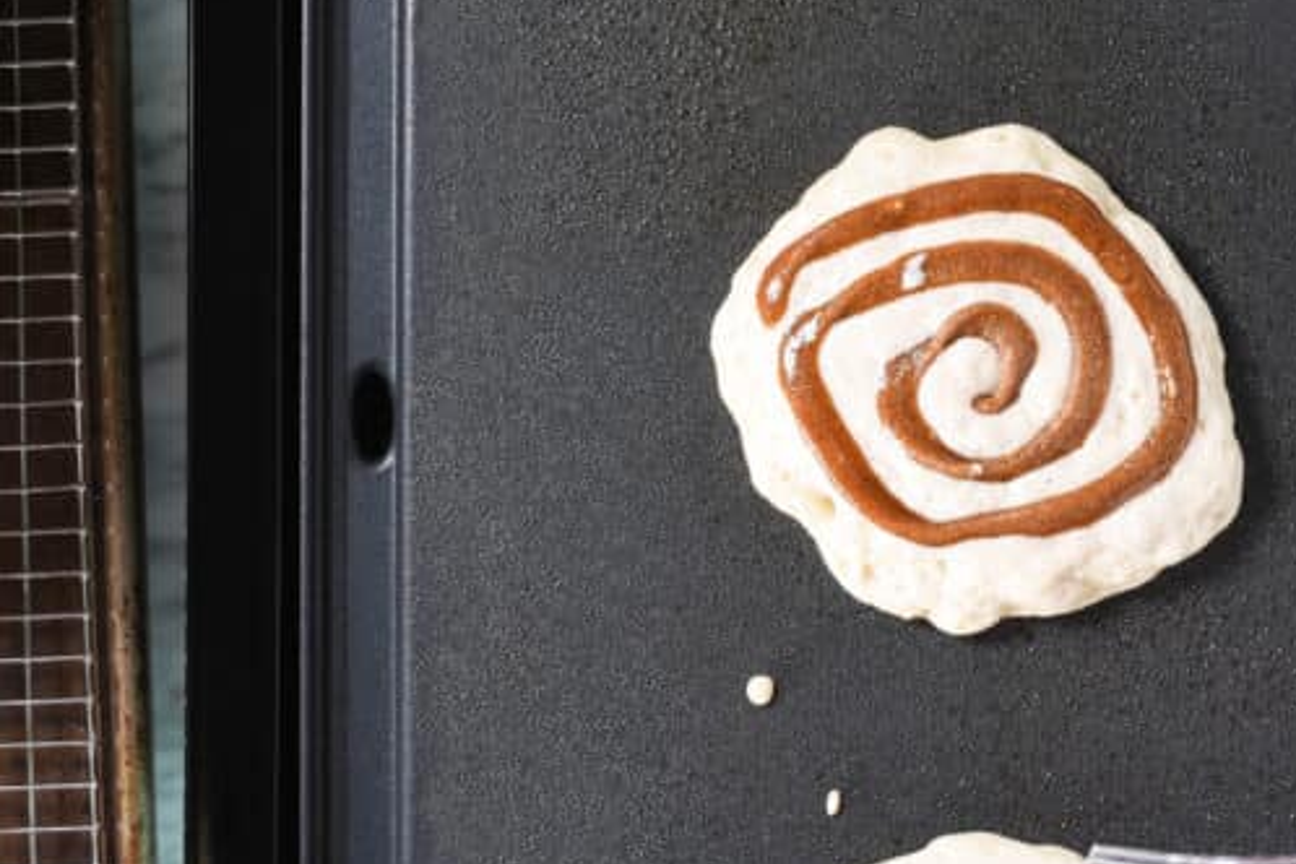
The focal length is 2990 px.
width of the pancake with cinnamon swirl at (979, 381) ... 12.4 centimetres
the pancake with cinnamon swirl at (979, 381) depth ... 69.6 centimetres
